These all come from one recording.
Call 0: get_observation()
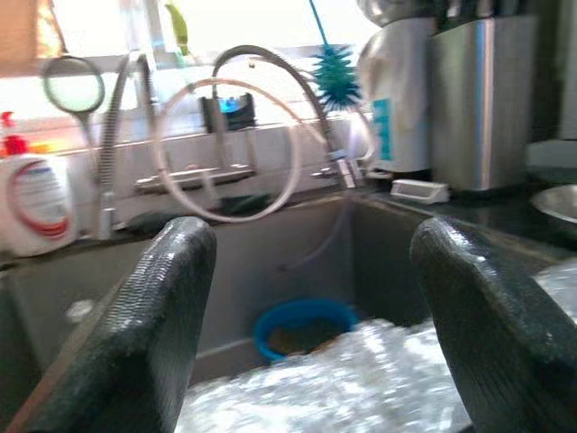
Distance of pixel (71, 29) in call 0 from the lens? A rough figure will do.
Pixel (71, 29) in call 0 sits 515 millimetres from the camera.
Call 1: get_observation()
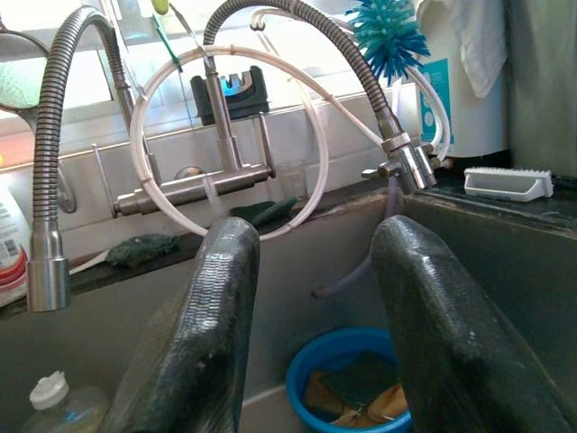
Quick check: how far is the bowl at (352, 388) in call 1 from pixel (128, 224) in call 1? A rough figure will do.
A straight line from the bowl at (352, 388) in call 1 to pixel (128, 224) in call 1 would be 332 millimetres long.
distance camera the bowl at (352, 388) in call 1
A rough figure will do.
Relative to the camera, the bowl at (352, 388) in call 1 sits at a depth of 437 millimetres.
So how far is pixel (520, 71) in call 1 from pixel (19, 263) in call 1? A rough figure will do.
Between pixel (520, 71) in call 1 and pixel (19, 263) in call 1, the distance is 554 millimetres.
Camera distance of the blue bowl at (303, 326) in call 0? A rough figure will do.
The camera sees the blue bowl at (303, 326) in call 0 at a depth of 599 millimetres.
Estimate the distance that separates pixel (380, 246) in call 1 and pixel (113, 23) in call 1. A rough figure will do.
The actual distance between pixel (380, 246) in call 1 and pixel (113, 23) in call 1 is close to 365 millimetres.
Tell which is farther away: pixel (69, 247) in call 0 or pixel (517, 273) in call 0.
Between pixel (69, 247) in call 0 and pixel (517, 273) in call 0, the object deeper in the scene is pixel (69, 247) in call 0.
